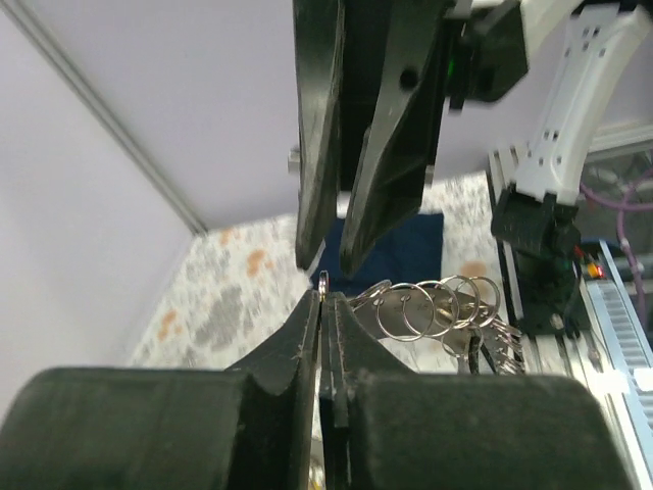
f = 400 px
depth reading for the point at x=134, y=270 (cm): 86
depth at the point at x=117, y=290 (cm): 82
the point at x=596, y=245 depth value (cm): 54
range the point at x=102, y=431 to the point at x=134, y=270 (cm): 93
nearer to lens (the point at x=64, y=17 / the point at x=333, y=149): point at x=333, y=149
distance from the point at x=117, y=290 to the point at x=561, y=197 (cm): 81
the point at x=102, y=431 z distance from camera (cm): 3
